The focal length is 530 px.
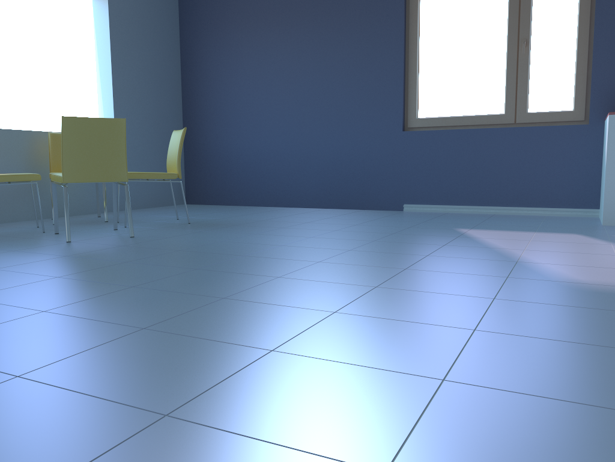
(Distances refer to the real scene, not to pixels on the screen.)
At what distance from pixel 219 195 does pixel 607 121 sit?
3.67 m

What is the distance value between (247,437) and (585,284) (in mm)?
1483

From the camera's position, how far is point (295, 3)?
5.08 m

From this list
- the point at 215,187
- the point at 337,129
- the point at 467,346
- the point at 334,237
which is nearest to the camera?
the point at 467,346

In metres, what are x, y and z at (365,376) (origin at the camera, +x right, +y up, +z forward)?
(0.12, -0.29, 1.06)

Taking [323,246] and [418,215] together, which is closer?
[323,246]

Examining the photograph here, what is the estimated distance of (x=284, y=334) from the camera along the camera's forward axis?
1.33 meters

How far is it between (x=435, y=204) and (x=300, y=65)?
185 centimetres

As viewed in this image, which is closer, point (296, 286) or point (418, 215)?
point (296, 286)

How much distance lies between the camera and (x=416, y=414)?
2.94 ft

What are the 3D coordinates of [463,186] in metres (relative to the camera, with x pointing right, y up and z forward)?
(1.34, 0.38, 4.57)

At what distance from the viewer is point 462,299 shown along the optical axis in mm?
1655

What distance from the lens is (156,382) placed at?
3.42ft

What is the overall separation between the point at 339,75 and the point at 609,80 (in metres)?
2.21

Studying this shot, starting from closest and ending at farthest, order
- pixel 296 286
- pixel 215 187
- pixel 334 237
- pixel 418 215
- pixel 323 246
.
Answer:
pixel 296 286 → pixel 323 246 → pixel 334 237 → pixel 418 215 → pixel 215 187

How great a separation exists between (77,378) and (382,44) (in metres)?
4.32

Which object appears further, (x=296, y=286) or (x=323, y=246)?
(x=323, y=246)

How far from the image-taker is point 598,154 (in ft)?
13.4

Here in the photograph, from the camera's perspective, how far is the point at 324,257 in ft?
8.03

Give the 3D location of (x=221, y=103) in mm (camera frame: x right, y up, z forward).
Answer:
(-904, 1333, 5589)

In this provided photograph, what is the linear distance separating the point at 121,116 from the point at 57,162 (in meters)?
1.00

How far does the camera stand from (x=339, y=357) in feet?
3.83

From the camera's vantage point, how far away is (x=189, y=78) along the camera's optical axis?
5.73m
